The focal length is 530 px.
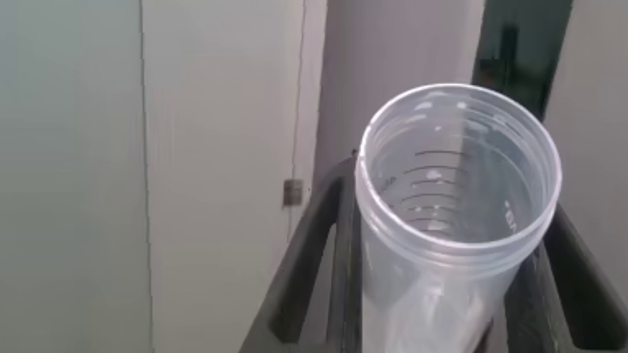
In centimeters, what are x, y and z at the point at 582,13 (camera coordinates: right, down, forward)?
(59.2, -35.8, 111.7)

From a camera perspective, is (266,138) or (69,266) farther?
(69,266)

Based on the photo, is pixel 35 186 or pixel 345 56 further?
pixel 35 186

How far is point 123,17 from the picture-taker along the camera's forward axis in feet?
3.256

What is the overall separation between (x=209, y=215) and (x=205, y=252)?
0.076 m

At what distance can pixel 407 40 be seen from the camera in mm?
921

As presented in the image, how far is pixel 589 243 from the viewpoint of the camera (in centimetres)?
130.6

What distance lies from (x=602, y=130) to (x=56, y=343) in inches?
52.25

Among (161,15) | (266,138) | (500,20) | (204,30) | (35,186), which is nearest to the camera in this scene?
(266,138)

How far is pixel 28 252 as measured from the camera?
44.78 inches

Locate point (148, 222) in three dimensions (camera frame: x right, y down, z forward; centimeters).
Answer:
(-33.0, 9.5, 112.8)

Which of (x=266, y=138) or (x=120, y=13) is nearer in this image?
(x=266, y=138)

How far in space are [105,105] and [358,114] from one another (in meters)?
0.464

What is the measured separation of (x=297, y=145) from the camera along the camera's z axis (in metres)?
0.791

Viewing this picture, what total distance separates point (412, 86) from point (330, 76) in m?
0.151

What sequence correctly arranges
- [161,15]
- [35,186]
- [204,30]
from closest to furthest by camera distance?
[204,30] < [161,15] < [35,186]

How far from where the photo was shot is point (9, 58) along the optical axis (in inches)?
39.80

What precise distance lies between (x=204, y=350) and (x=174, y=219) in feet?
0.897

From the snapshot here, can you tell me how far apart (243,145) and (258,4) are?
0.216 metres

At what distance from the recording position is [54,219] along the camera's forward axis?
1.114 metres

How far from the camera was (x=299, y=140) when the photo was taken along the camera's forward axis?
0.790m

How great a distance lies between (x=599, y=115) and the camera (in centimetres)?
118.4

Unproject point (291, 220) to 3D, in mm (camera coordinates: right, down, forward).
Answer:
(-32, 69, 831)
